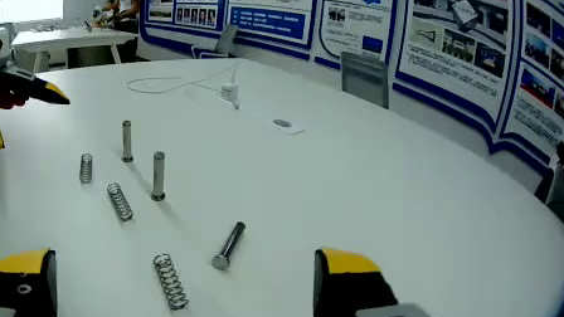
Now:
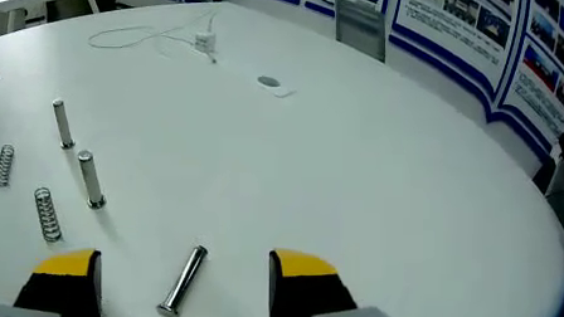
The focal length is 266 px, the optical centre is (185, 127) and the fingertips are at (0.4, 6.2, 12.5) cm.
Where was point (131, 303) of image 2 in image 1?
[191, 259]
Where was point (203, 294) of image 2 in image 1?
[245, 253]
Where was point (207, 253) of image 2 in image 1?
[245, 227]
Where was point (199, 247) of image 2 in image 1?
[239, 222]
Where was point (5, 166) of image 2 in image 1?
[88, 167]
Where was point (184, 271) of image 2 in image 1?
[231, 235]
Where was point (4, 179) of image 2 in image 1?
[87, 177]
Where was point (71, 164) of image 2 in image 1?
[132, 171]
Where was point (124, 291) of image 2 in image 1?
[185, 251]
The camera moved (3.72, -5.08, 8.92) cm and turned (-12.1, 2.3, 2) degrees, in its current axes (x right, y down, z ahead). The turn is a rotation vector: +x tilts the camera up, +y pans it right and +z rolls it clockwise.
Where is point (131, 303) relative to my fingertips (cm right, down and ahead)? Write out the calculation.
Match in image 1: (191, 259)
Lens distortion: too large to triangulate
Depth ≈ 15.3 cm
Right of the camera ≈ -3.8 cm
Down from the camera ≈ 12.3 cm
From the fingertips = (right, down, depth) − fingertips = (-3.8, 12.3, 15.3) − (0.4, 6.2, 12.5) = (-4.2, 6.1, 2.8) cm
Between the fingers? no
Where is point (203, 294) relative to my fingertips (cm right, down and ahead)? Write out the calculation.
Match in image 1: (245, 253)
Lens distortion: too large to triangulate
Depth ≈ 16.2 cm
Right of the camera ≈ 1.2 cm
Down from the camera ≈ 11.9 cm
From the fingertips = (right, down, depth) − fingertips = (1.2, 11.9, 16.2) − (0.4, 6.2, 12.5) = (0.8, 5.7, 3.7) cm
Between the fingers? no
